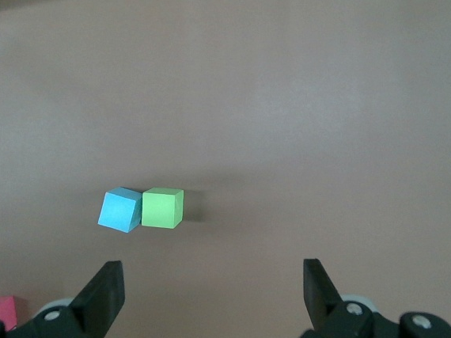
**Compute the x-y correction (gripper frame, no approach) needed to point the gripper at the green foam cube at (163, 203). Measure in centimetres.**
left: 11.0 cm, then down: 7.2 cm

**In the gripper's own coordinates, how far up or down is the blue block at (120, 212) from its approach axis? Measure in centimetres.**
down: 9.1 cm

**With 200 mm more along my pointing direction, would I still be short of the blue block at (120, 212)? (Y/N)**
Y

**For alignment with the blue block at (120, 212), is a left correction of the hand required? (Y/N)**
Y

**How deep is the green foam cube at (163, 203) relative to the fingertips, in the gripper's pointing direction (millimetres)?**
368 mm

